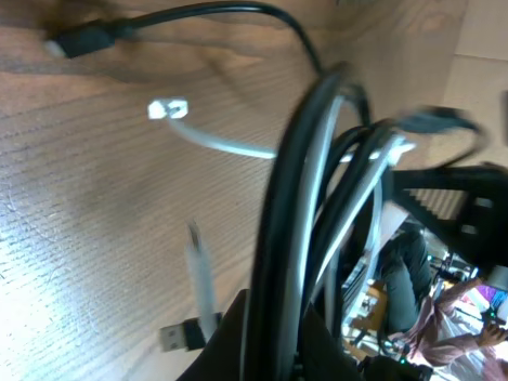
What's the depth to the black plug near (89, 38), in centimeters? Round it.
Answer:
16 centimeters
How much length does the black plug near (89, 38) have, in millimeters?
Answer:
39 millimeters
